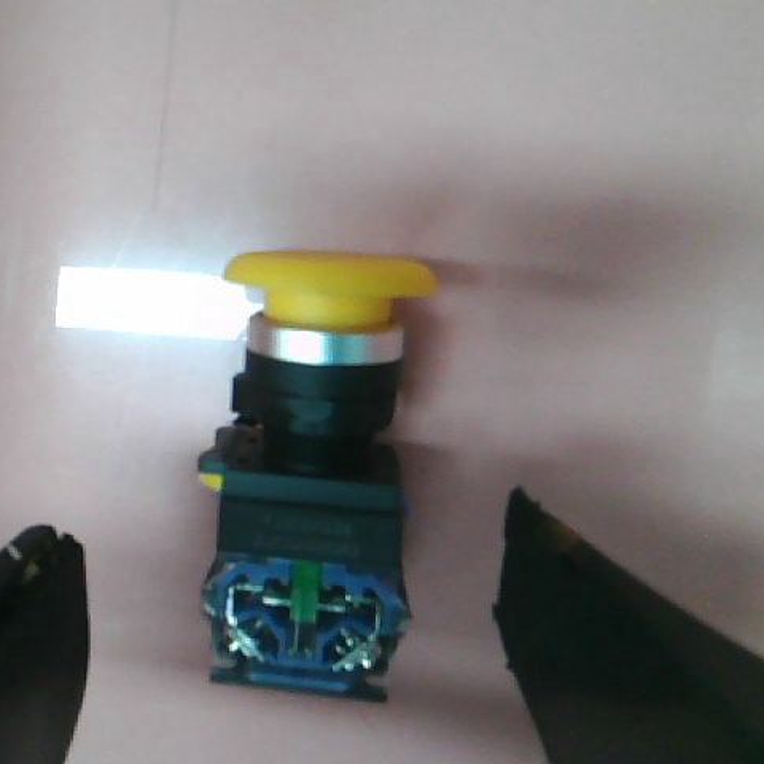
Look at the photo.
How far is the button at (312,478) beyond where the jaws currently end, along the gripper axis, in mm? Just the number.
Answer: 21
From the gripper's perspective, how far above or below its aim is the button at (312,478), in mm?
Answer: up: 5
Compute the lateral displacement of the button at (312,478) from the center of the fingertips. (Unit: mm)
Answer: right: 4
